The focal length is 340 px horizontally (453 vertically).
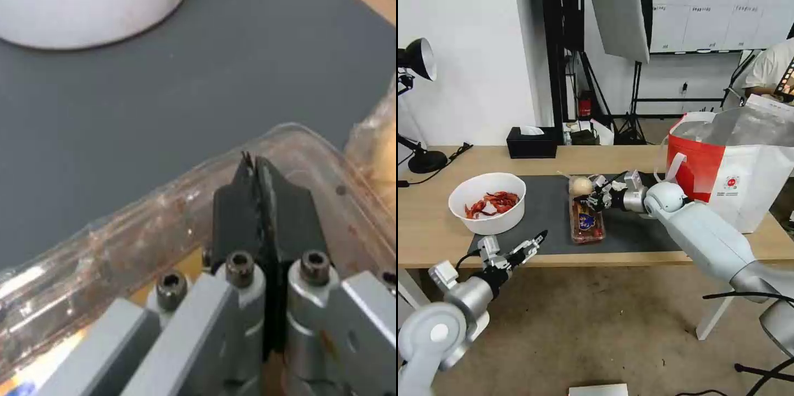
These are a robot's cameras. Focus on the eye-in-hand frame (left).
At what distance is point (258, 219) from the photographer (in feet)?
0.36

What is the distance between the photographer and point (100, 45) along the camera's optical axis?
0.27 m

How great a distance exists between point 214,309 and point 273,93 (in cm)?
17.5

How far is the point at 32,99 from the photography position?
23.6cm

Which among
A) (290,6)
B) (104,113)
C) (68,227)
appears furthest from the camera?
(290,6)

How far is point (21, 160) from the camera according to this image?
8.14 inches

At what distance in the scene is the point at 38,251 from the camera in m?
0.17

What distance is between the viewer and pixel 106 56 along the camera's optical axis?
258 millimetres

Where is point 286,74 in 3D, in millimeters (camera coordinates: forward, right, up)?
(236, 64, 67)

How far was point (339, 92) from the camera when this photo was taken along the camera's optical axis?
222mm

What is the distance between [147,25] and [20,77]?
0.10 metres

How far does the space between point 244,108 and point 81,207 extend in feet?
0.36

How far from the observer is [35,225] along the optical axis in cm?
18.2

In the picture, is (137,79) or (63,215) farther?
(137,79)

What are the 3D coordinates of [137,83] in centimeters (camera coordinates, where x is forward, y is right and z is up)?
(23.9, -4.2, 6.0)

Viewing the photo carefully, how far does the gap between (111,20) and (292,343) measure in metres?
0.22

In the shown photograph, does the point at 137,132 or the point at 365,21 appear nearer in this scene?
the point at 137,132

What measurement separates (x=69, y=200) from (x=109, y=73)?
0.09 m

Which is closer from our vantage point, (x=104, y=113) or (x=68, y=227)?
(x=68, y=227)

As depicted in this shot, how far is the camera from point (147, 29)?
274 mm

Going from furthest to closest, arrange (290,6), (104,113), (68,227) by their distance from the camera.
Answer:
(290,6) → (104,113) → (68,227)

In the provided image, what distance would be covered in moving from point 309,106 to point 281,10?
101 mm

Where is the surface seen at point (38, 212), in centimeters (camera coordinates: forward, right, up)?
(18.6, -8.3, -0.5)
